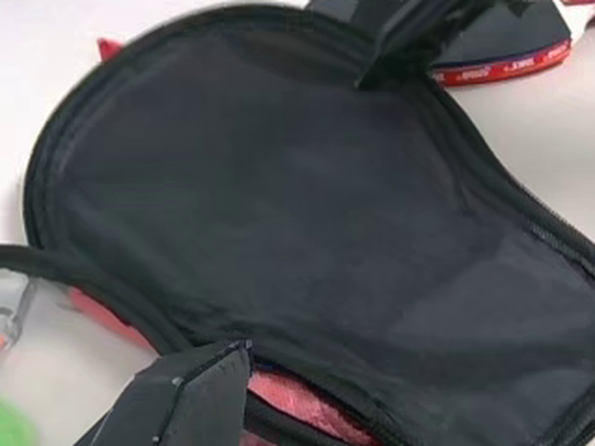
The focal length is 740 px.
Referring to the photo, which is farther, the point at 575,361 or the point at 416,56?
the point at 416,56

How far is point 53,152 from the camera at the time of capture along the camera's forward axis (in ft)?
1.135

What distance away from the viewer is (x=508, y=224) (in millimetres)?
295

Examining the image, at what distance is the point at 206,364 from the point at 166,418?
0.017 meters

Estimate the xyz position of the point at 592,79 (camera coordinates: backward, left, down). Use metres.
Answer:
(-0.387, -0.158, -0.078)

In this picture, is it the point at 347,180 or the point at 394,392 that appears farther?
the point at 347,180

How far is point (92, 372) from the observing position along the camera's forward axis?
0.271m

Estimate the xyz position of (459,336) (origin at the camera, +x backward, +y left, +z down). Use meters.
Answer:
(-0.253, -0.057, 0.040)

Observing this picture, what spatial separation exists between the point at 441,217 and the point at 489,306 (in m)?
0.053

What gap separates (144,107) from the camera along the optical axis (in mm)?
360

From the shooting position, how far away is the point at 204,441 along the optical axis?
0.082m

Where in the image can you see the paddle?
(502,23)

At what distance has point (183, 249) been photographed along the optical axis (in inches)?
11.86

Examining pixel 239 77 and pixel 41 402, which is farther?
pixel 239 77

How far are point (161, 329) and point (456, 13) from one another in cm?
18.1

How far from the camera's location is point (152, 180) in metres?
0.332

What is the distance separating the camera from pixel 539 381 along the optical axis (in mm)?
235

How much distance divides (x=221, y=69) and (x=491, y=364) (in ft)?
0.665
